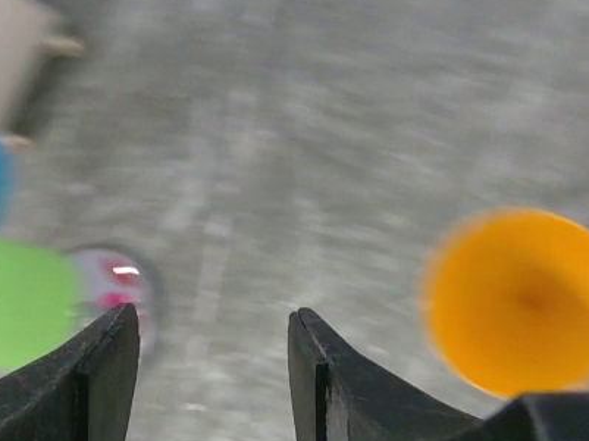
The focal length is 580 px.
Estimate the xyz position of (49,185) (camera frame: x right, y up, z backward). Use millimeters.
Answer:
(-286, 40, -649)

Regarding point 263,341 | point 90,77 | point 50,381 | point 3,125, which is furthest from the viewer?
point 90,77

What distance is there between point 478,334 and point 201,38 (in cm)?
41.8

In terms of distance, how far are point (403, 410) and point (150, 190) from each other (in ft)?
1.75

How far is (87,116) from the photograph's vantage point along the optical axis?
0.64 m

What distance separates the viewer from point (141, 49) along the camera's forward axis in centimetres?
61.2

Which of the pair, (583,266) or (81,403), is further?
(583,266)

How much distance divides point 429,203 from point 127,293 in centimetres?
29.5

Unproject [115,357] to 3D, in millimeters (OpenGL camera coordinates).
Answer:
(-38, -29, -119)

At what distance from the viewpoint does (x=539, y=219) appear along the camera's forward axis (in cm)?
27.0

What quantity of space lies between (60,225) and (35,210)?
1.94 inches

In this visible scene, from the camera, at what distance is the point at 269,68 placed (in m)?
0.54

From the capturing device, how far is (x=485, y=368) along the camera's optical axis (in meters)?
0.27

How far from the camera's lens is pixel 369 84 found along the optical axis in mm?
490

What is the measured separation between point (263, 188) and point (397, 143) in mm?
124

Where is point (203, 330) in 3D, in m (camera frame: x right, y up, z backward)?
(-0.085, -0.102, -0.530)

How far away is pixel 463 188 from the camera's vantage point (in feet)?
1.46

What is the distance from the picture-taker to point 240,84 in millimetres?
548

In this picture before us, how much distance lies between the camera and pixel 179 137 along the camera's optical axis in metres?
0.57

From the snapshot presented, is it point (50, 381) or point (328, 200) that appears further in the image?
point (328, 200)

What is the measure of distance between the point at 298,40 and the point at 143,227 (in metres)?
0.24

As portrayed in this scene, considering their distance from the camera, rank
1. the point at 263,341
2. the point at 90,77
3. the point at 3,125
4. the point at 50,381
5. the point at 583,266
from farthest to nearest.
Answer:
the point at 90,77
the point at 3,125
the point at 263,341
the point at 583,266
the point at 50,381

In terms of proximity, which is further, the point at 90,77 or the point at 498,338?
the point at 90,77
